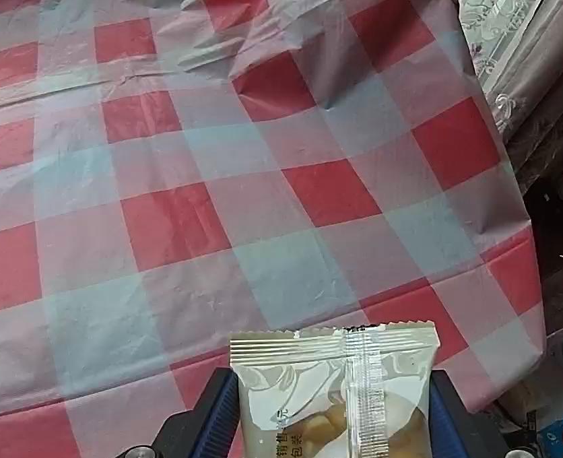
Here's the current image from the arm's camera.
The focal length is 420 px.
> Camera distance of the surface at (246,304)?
221mm
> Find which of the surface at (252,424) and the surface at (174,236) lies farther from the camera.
The surface at (174,236)
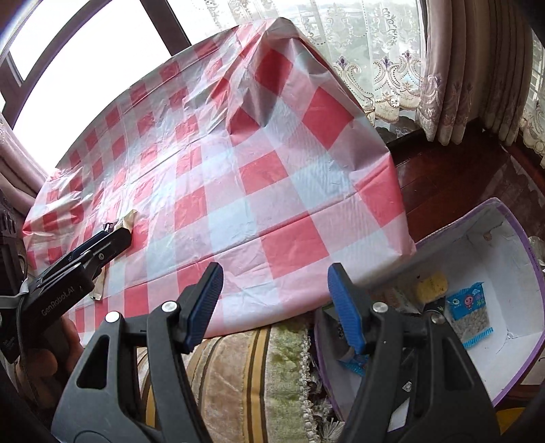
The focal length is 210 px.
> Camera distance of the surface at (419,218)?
786mm
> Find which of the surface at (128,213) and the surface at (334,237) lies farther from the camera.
The surface at (128,213)
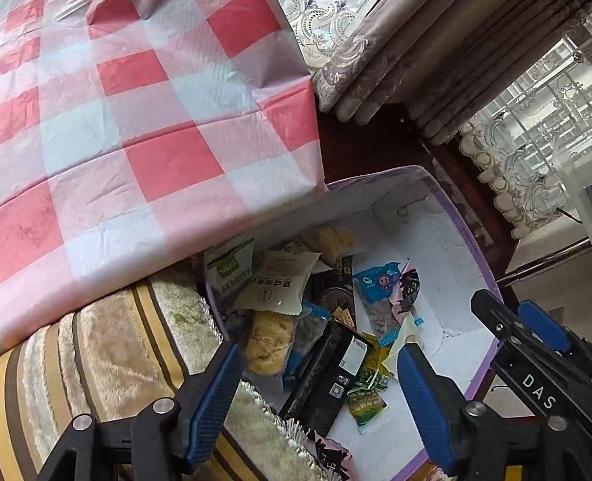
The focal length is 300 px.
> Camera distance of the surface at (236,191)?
193mm
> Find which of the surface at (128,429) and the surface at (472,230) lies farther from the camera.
The surface at (472,230)
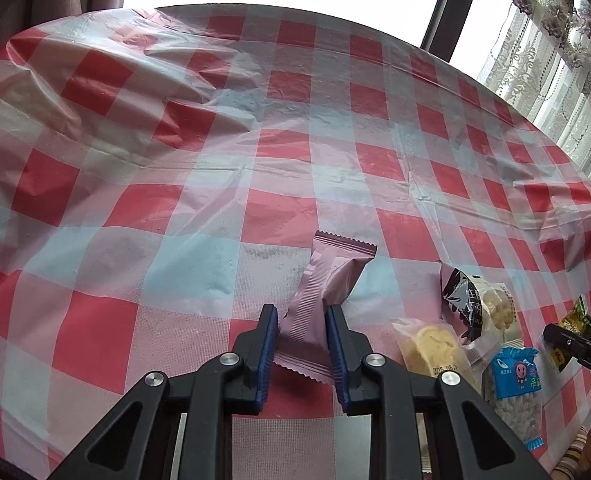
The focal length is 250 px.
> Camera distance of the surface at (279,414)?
106mm
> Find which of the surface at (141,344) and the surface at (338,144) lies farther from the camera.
The surface at (338,144)
